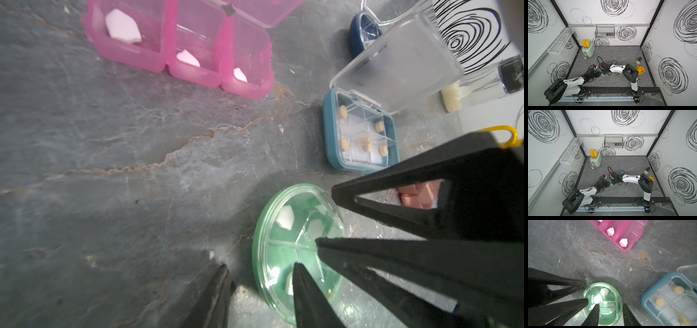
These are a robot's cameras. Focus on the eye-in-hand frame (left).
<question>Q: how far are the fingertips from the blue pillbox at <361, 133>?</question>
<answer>164mm</answer>
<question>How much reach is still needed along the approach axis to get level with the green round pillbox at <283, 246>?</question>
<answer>21mm</answer>
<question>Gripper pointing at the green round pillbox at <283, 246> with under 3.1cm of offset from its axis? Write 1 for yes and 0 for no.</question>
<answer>1</answer>
